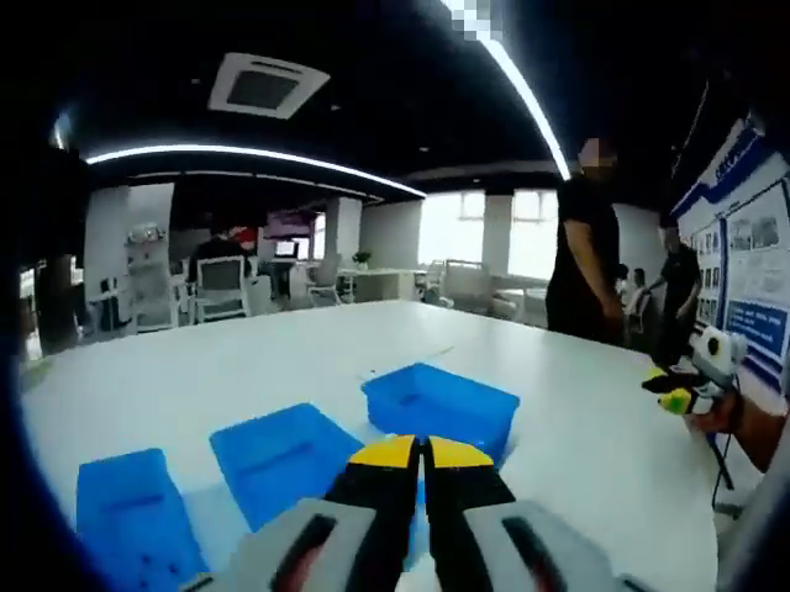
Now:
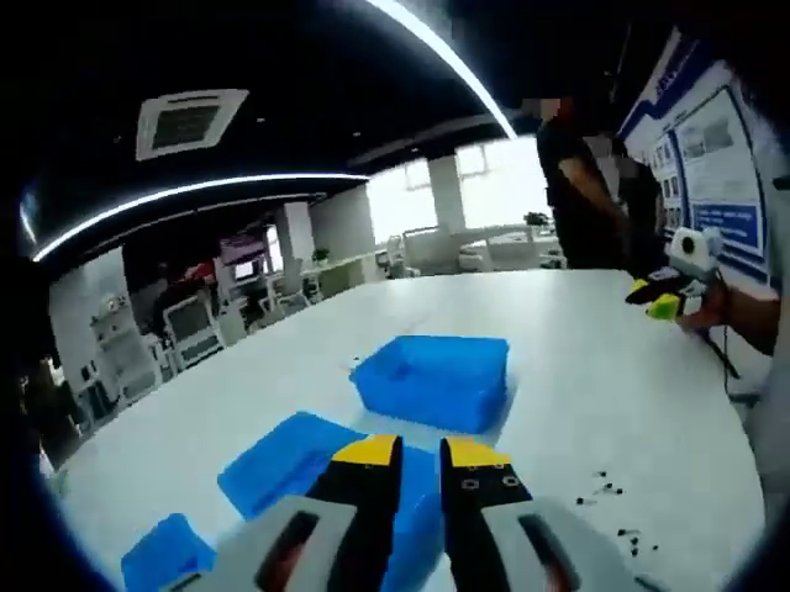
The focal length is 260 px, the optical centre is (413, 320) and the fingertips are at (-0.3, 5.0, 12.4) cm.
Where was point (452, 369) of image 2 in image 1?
[460, 409]
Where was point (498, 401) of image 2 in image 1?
[495, 452]
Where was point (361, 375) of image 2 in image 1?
[372, 389]
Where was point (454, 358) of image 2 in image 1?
[465, 399]
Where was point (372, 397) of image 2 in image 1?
[377, 412]
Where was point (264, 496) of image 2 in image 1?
[251, 466]
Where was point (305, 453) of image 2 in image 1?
[301, 441]
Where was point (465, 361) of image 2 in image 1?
[474, 406]
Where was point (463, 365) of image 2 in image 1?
[471, 409]
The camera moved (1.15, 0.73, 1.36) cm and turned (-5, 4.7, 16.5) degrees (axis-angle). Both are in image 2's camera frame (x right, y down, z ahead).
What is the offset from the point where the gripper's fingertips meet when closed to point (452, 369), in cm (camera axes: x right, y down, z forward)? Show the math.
Match in image 1: (460, 409)
Lens distortion: small
With the camera's turn undone = (460, 409) rotated by (5, -4.7, -16.5) degrees = (457, 370)
Parallax in x = 457 - 452 = 5 px, too small to triangulate
Estimated depth ≈ 35.5 cm
Right of the camera = (x - centre x) × depth / focal length = (452 - 413) × 35.5 / 260 = 5.3 cm
Down from the camera = (y - centre y) × depth / focal length = (369 - 320) × 35.5 / 260 = 6.7 cm
Offset = (right, down, depth) - fingertips = (5.3, 6.7, 35.5) - (-0.3, 5.0, 12.4) = (5.6, 1.7, 23.1) cm
Between the fingers? no
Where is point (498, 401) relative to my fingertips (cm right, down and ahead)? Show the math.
Match in image 1: (495, 452)
Lens distortion: too large to triangulate
Estimated depth ≈ 26.7 cm
Right of the camera ≈ 9.3 cm
Down from the camera ≈ 9.0 cm
Offset = (right, down, depth) - fingertips = (9.3, 9.0, 26.7) - (-0.3, 5.0, 12.4) = (9.6, 4.0, 14.3) cm
Between the fingers? no
